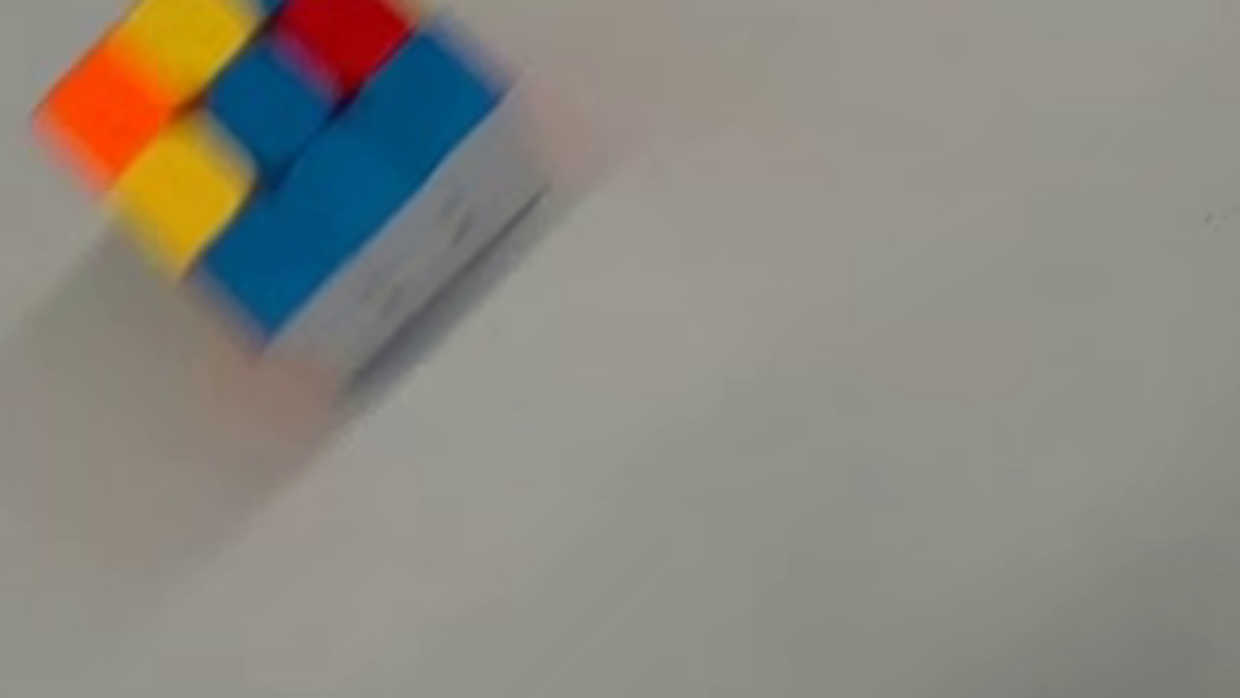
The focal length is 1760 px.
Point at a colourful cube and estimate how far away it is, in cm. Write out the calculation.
Location: (282, 118)
Opposite edges: (169, 272), (423, 12)
Size in the image = √((423 - 169)² + (272 - 12)²) = 363 px
Real size ≈ 5.6 cm
Distance = focal length · real size / size in the image = 1760 · 5.6 / 363 = 27.2 cm
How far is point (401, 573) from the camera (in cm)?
31.7
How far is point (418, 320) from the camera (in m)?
0.325
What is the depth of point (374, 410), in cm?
32.3
